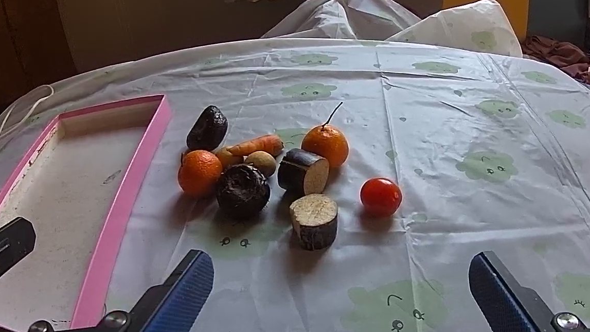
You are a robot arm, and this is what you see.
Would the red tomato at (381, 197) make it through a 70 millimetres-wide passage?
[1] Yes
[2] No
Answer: 1
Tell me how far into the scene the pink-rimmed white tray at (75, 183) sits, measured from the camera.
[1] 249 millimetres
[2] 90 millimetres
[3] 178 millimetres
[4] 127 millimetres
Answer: 1
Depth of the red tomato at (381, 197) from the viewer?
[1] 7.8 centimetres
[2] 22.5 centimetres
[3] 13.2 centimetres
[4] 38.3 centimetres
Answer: 2
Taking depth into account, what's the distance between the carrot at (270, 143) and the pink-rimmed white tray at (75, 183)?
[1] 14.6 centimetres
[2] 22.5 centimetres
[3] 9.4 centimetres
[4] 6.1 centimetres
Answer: 2
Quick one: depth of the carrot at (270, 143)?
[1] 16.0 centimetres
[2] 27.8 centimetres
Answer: 2
